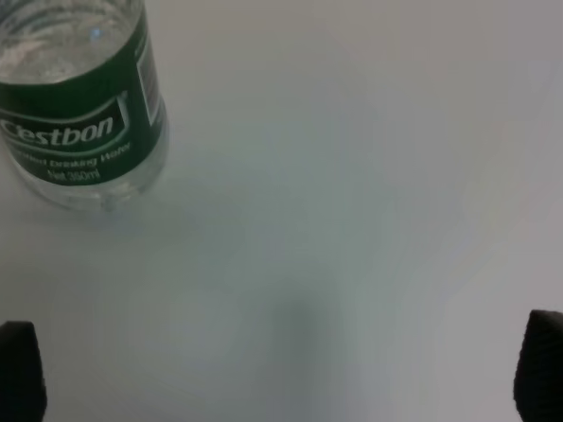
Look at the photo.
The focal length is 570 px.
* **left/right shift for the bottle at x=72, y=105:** 0.05 meters to the left
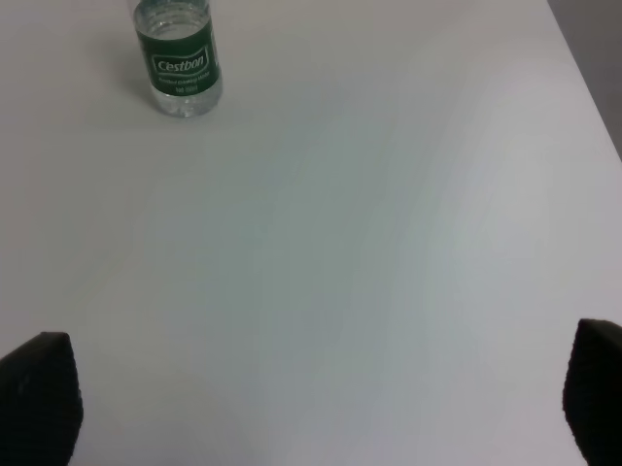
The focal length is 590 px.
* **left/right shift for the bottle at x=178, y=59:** 0.09 meters to the left
